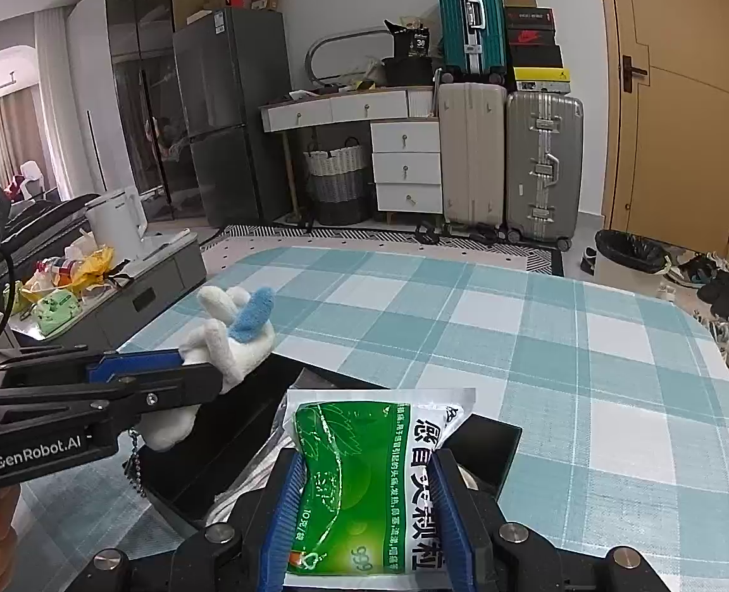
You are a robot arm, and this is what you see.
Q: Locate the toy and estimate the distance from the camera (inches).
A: (226, 339), 7.0 inches
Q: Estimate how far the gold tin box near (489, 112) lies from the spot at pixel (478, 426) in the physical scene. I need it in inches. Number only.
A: Gold tin box not found
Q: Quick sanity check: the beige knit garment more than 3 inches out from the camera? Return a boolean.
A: Beige knit garment not found
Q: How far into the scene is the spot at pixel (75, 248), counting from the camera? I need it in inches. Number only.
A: 35.6
